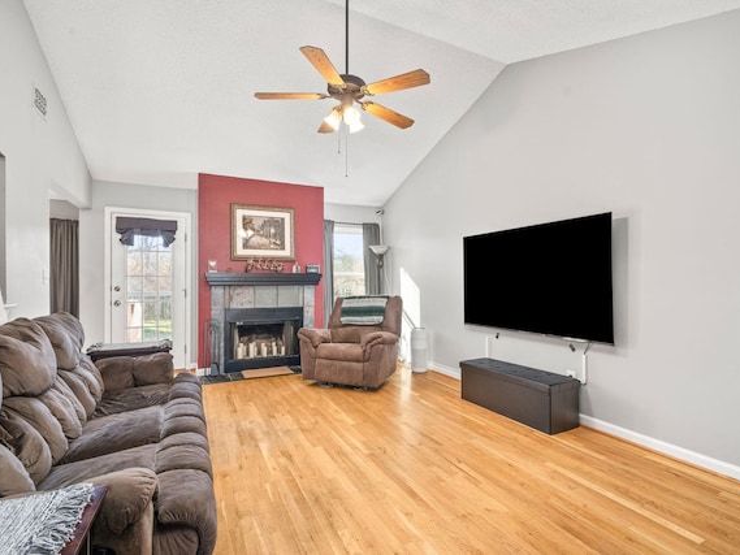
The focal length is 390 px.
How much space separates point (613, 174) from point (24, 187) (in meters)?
4.42

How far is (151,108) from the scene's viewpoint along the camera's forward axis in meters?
4.00

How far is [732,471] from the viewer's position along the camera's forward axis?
2.35 meters

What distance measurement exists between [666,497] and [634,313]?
1.26m

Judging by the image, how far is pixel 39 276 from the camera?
327 cm

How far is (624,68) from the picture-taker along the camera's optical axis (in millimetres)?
2912

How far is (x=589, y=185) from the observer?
3.19m

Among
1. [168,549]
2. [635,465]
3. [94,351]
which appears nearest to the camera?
[168,549]

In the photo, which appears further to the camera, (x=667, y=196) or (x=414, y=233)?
(x=414, y=233)

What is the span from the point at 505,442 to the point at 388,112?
8.78 feet

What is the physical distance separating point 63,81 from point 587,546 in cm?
515

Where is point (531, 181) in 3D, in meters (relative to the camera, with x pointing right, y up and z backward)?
(1.57, 0.94, -3.72)

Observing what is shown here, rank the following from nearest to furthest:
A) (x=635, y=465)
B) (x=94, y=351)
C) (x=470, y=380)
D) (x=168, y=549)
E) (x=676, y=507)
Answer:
(x=168, y=549) → (x=676, y=507) → (x=635, y=465) → (x=94, y=351) → (x=470, y=380)

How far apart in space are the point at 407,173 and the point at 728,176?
12.8 ft

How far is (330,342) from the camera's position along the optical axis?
4810mm

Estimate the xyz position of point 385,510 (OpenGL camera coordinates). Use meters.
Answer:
(0.09, -1.27, -2.11)

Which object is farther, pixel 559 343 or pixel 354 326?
pixel 354 326

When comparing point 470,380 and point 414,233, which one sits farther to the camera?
point 414,233

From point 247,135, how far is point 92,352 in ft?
9.00

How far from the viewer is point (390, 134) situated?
4.82 metres

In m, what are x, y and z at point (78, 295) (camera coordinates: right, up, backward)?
(-4.00, -0.25, -5.49)

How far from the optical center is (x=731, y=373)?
2.36m

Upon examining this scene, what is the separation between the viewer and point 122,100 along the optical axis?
3870 mm
